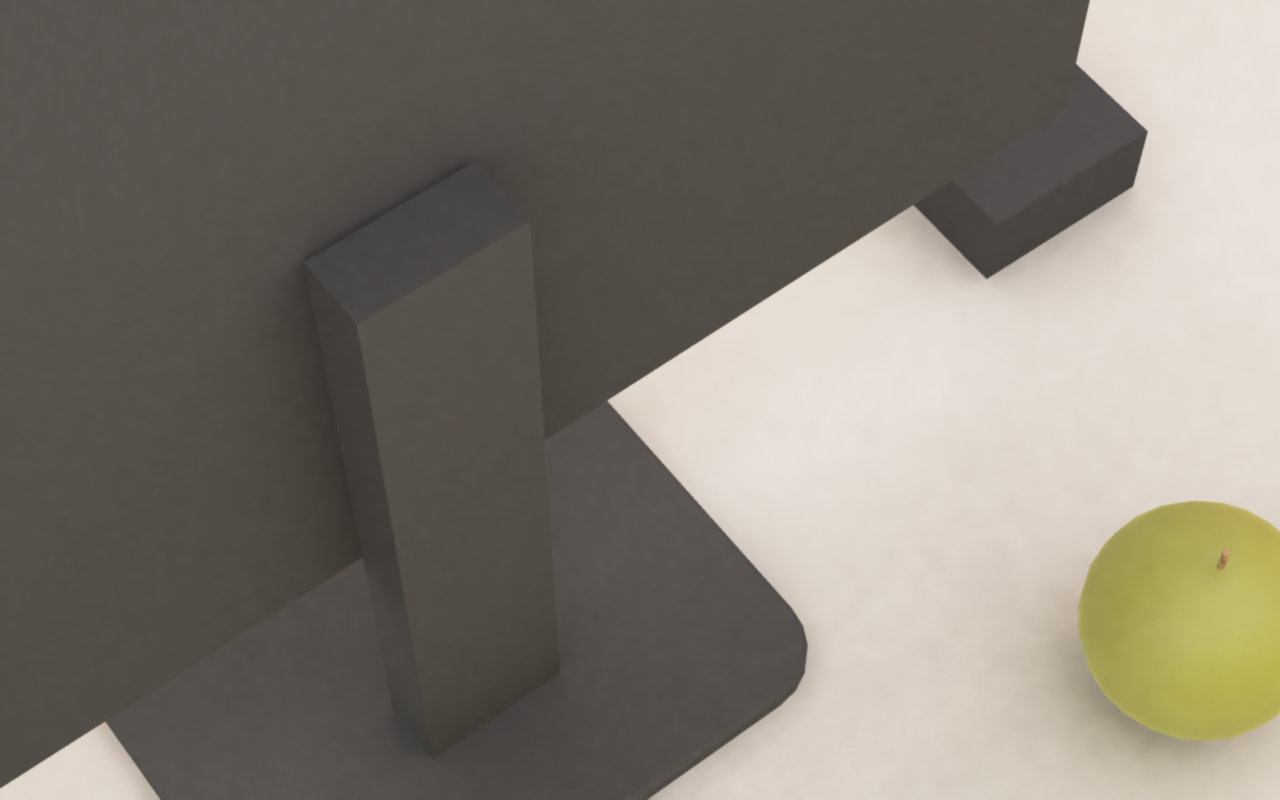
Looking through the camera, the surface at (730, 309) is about eighty-four centimetres away.
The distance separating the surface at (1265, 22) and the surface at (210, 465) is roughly fifty-six centimetres.
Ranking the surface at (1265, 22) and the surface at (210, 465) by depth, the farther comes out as the surface at (1265, 22).
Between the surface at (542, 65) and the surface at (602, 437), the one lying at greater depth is the surface at (602, 437).
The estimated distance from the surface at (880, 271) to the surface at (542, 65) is thirty-five centimetres.
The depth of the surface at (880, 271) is one hundred centimetres.
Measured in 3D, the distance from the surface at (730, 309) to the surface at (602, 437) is twelve centimetres.
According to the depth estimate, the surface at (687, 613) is ninety-one centimetres from the camera.
